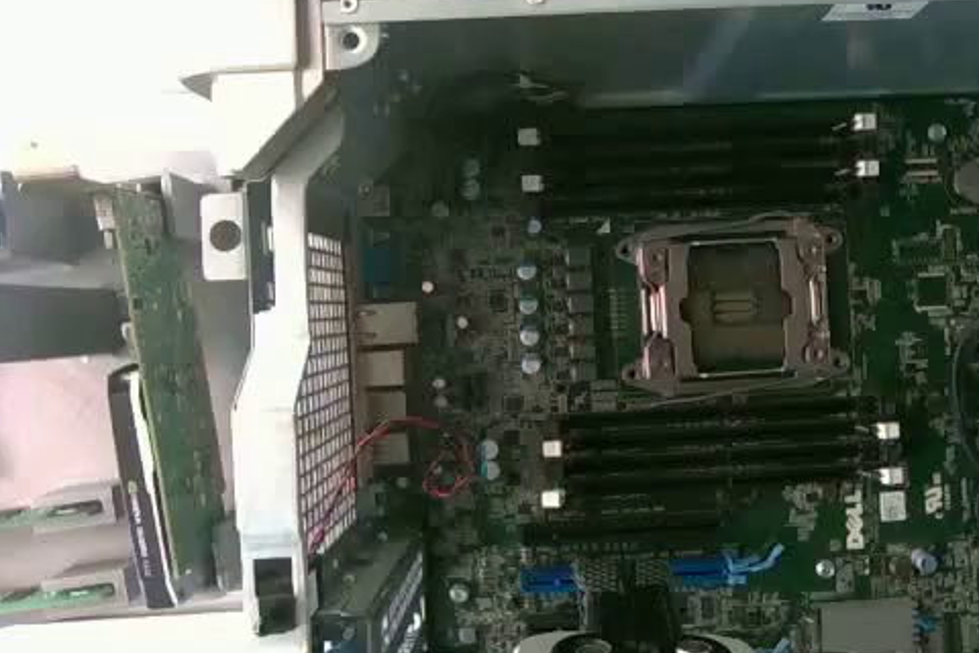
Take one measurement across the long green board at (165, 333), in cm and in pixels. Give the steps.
True span ≈ 16.2 cm
Endpoints: (142, 187), (205, 586)
Span in the image = √((205 − 142)² + (586 − 187)²) = 404 px
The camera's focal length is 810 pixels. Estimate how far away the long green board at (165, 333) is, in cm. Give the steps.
Distance = focal length × true span / span in the image = 810 × 16.2 / 404 = 32.5 cm
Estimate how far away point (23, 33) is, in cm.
37.5
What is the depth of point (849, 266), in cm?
36.4
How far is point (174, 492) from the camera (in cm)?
30.2
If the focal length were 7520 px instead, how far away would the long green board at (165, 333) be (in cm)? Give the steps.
Distance = focal length × true span / span in the image = 7520 × 16.2 / 404 = 301.5 cm
